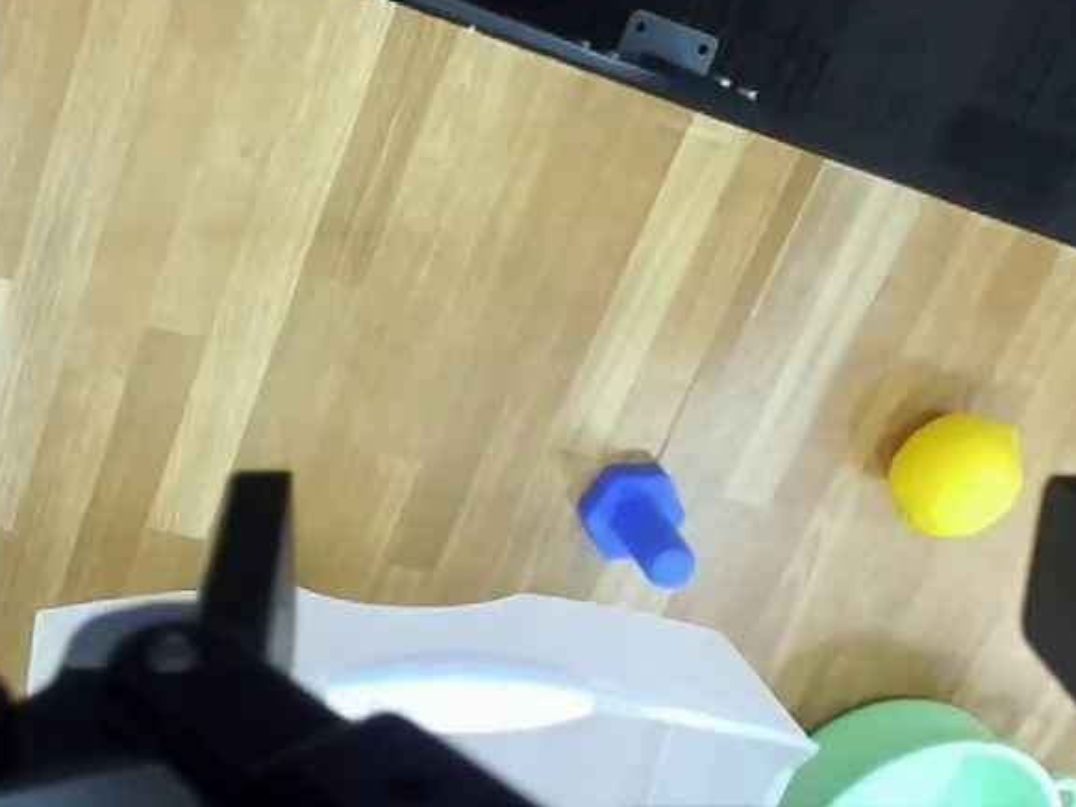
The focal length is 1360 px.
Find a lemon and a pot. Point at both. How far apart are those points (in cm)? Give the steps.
Lemon: pixel (956, 478), depth ≈ 61.9 cm
Pot: pixel (882, 756), depth ≈ 67.3 cm
Offset across the image ≈ 14.3 cm
Depth offset = 67.3 - 61.9 = 5.4 cm
Total distance = √(offset across the image² + depth offset²) = √(14.3² + 5.4²) = 15.3 cm
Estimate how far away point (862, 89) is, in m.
1.425
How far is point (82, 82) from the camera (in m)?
0.512
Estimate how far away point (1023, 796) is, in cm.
72.9
